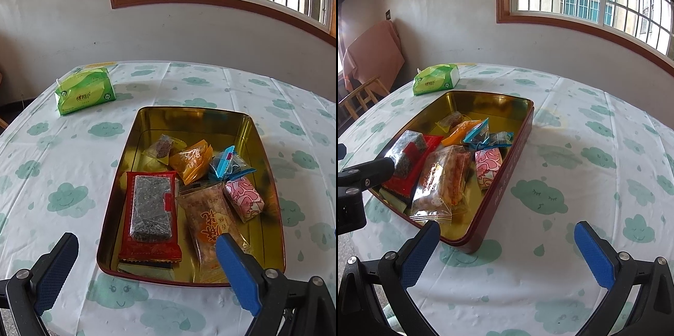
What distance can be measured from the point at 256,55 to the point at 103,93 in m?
1.071

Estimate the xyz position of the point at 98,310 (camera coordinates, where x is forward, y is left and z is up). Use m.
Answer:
(0.145, 0.070, -0.149)

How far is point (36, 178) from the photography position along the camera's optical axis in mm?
258

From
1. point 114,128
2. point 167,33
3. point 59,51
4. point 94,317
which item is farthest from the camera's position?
point 59,51

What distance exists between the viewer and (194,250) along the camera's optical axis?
0.621 feet

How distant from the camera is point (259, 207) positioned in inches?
7.75

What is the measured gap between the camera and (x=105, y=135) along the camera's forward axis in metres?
0.315

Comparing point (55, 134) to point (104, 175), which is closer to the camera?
point (104, 175)

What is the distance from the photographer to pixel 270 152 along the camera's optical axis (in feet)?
0.941

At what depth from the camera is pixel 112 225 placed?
172mm

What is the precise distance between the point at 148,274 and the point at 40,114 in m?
0.460

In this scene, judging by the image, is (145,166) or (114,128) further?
(114,128)

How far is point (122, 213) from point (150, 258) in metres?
0.059

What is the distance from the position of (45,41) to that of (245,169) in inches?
68.02

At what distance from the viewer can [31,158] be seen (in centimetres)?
28.8

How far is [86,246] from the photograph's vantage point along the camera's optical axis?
0.192 meters

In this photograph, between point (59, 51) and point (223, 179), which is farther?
point (59, 51)

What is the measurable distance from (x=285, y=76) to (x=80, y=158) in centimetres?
132.3

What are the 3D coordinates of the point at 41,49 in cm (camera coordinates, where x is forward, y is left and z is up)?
(108.9, 103.7, 107.1)

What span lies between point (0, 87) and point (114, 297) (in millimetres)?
2552

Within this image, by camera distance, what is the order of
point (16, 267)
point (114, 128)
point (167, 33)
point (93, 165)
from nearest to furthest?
point (16, 267) → point (93, 165) → point (114, 128) → point (167, 33)

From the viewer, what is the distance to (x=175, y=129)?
0.308 metres

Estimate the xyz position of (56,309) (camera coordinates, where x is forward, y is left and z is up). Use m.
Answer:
(0.138, 0.122, -0.159)
